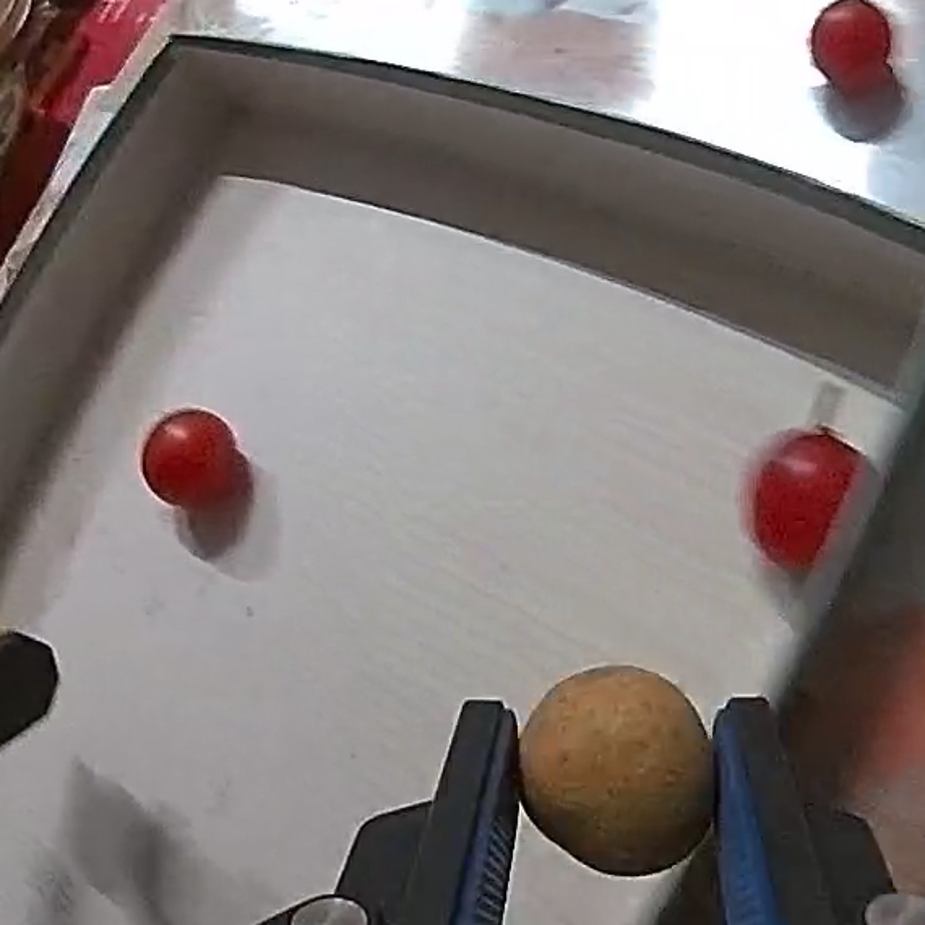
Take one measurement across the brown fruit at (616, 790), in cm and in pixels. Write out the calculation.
True span ≈ 2.5 cm
Endpoints: (616, 667), (616, 875)
Apparent span = 875 − 667 = 208 px
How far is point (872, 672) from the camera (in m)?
0.17
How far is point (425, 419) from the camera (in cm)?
21.0
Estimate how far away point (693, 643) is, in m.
0.18
